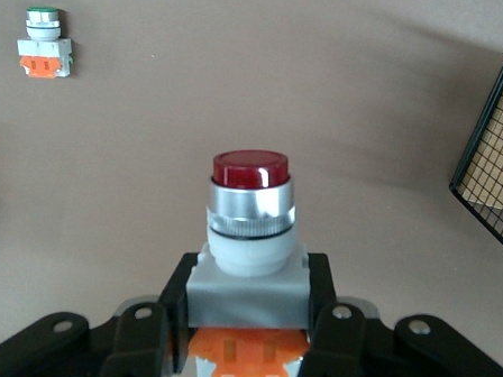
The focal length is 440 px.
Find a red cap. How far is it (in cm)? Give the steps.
Position in the image: (244, 168)
Edges: (213, 169), (287, 169)
Size in the image = 287 - 213 = 74 px
Actual size ≈ 2.2 cm
Distance from the camera = focal length × actual size / size in the image = 440 × 2.2 / 74 = 13.1 cm
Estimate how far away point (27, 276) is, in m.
0.507
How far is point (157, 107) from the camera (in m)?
0.445
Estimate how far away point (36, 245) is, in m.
0.494
